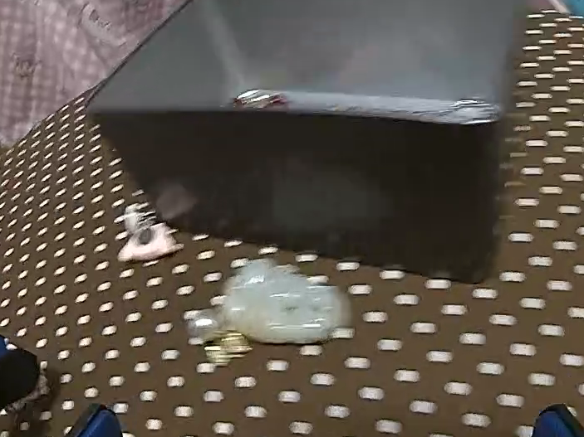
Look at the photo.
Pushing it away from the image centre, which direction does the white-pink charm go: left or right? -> Left
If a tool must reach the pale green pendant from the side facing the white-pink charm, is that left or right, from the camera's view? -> Left
